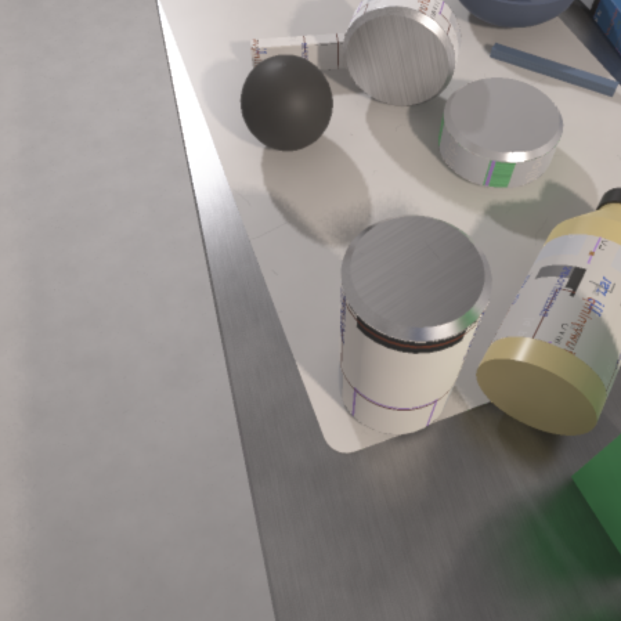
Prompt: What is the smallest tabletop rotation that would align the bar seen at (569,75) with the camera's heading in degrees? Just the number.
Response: 58

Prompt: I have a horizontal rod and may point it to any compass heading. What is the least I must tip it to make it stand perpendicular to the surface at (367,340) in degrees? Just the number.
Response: 0

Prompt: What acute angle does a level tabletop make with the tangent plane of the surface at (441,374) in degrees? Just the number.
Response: 90

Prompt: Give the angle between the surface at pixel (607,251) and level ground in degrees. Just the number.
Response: 1

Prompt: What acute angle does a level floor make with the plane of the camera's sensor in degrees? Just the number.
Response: 30

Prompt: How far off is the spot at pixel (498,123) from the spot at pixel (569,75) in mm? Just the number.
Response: 118

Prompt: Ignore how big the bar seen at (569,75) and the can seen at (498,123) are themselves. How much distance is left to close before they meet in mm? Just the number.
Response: 57

